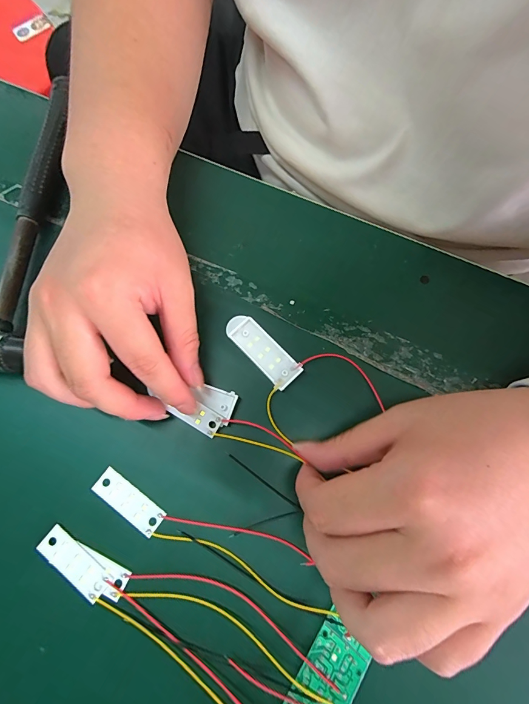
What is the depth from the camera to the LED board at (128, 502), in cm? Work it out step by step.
Edge pixels: (99, 477), (158, 526)
True span parallel to the image plane ≈ 4.6 cm
Apparent span = √((158 − 99)² + (526 − 477)²) = 77 px
Focal length ≈ 350 px
Distance from the camera = focal length × true span / apparent span = 350 × 4.6 / 77 = 20.9 cm
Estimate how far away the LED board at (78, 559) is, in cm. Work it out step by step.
Edge pixels: (45, 535), (103, 592)
True span parallel to the image plane ≈ 4.6 cm
Apparent span = √((103 − 45)² + (592 − 535)²) = 81 px
Distance from the camera = focal length × true span / apparent span = 350 × 4.6 / 81 = 19.9 cm
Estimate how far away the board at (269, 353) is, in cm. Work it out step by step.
Edge pixels: (231, 318), (293, 381)
True span parallel to the image plane ≈ 5.8 cm
Apparent span = √((293 − 231)² + (381 − 318)²) = 88 px
Distance from the camera = focal length × true span / apparent span = 350 × 5.8 / 88 = 23.1 cm
